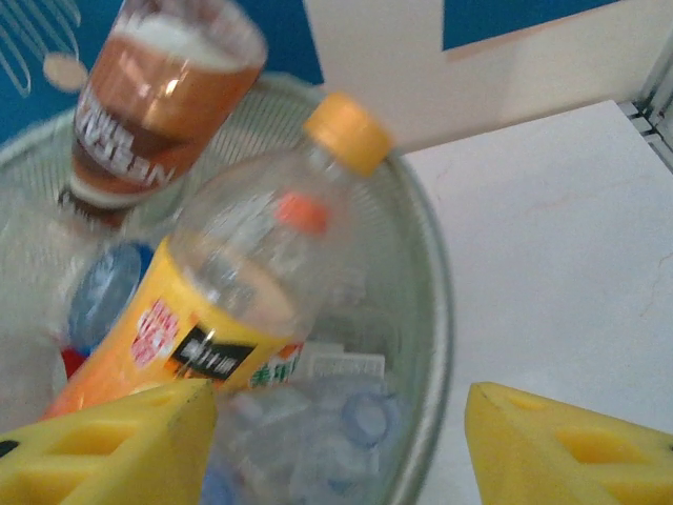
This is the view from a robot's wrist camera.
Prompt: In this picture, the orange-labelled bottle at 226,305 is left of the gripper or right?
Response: Left.

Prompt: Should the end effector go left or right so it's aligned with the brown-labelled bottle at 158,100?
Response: Left.

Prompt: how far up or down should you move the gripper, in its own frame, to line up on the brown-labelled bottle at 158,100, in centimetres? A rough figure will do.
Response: 5cm up.

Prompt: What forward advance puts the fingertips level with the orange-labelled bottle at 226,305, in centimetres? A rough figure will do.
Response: About 4cm.

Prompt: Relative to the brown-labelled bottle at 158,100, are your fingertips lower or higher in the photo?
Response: Lower.

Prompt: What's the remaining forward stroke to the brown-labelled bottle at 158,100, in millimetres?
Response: About 104mm.

